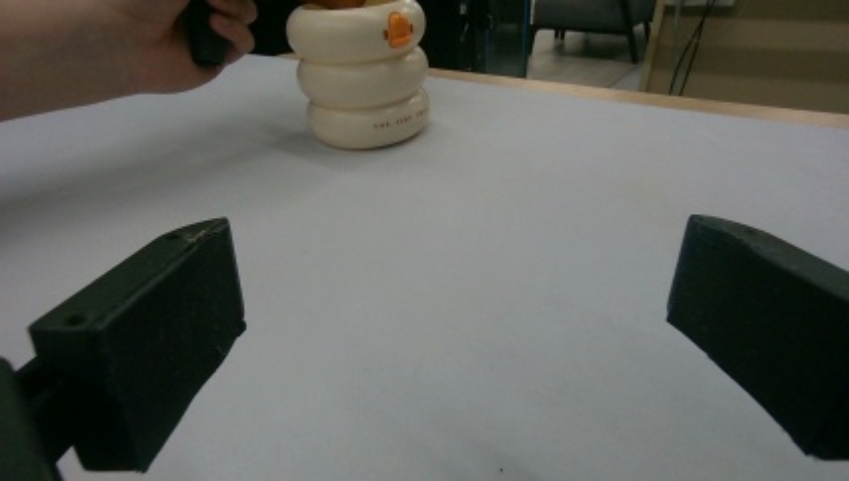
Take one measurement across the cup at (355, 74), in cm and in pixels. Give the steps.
Actual size ≈ 9.8 cm
Edge pixels: (297, 77), (427, 71)
Apparent size = √((427 − 297)² + (77 − 71)²) = 130 px
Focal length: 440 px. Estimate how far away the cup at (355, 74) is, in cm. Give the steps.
Depth = focal length × actual size ÷ apparent size = 440 × 9.8 ÷ 130 = 33.2 cm
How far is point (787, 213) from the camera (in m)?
0.234
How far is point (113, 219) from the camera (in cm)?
28.4
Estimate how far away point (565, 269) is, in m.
0.211
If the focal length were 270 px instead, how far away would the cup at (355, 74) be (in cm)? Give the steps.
Depth = focal length × actual size ÷ apparent size = 270 × 9.8 ÷ 130 = 20.4 cm
